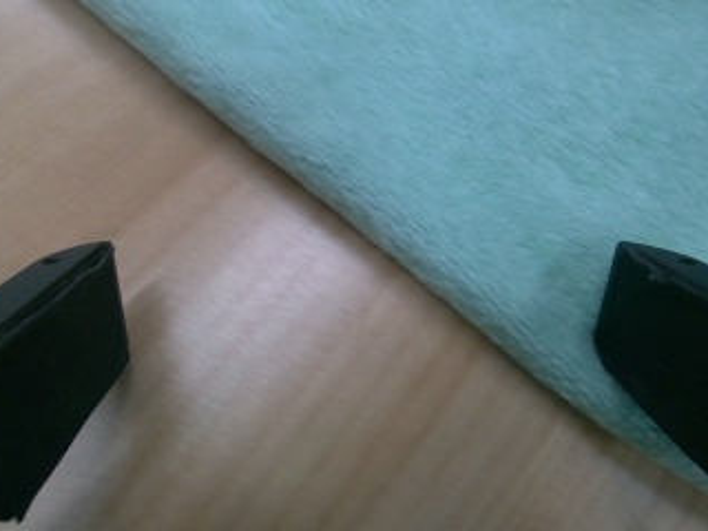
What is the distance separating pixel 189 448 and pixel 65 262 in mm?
42

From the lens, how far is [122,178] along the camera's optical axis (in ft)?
0.354

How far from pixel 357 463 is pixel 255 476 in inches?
0.77

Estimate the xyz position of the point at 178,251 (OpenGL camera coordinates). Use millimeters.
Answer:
(-38, 3, -103)

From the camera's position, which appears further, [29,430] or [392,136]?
[392,136]

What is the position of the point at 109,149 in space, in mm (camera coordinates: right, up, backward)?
(-58, 27, -110)

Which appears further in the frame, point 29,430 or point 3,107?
point 3,107

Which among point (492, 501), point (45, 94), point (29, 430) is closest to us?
point (29, 430)

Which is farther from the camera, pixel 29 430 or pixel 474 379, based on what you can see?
pixel 474 379

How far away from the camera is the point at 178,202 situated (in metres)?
0.107

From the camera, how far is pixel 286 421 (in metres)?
0.093

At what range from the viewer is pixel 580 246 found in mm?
96

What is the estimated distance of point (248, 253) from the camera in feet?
0.342

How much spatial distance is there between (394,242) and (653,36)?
3.39 inches

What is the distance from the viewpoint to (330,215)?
4.28 inches

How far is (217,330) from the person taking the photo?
98 mm

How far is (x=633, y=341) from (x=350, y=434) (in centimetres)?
5.2

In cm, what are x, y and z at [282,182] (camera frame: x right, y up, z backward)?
(-1.7, 1.9, -11.1)

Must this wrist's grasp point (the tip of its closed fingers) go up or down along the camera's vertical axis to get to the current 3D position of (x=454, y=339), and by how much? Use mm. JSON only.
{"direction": "down", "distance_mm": 20}

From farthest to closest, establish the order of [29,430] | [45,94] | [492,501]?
[45,94] > [492,501] > [29,430]

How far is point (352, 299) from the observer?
103 mm

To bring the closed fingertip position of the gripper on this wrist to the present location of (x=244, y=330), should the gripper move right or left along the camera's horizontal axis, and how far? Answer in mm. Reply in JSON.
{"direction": "left", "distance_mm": 22}

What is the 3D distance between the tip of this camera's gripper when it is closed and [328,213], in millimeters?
9

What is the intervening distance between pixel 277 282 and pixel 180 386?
29mm

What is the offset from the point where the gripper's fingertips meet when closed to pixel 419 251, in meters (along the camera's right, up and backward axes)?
(0.013, -0.002, 0.015)

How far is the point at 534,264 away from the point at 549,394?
1.07 inches

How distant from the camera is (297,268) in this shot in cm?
10.4
